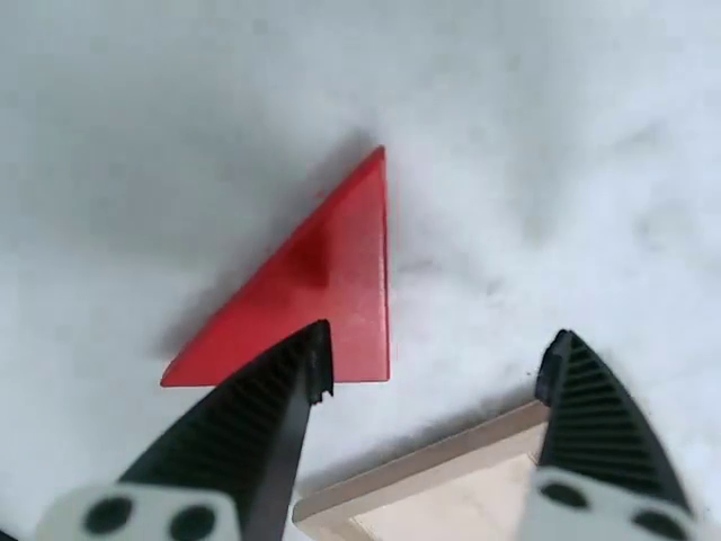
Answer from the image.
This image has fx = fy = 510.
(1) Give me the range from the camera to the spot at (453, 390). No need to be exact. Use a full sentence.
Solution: By my estimate, the spot at (453, 390) is 170 mm from the camera.
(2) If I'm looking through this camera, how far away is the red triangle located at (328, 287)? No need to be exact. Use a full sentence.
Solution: The red triangle located at (328, 287) is at a depth of 143 mm.
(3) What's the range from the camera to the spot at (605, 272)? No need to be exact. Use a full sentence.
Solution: The spot at (605, 272) appears at a camera distance of 142 mm.
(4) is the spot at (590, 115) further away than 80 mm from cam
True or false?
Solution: True.
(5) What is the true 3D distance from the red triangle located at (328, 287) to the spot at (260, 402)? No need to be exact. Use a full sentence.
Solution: The spot at (260, 402) lies at a distance from the red triangle located at (328, 287) of about 49 mm.
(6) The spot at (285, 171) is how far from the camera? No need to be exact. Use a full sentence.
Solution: Looking through the camera, the spot at (285, 171) is about 128 mm away.
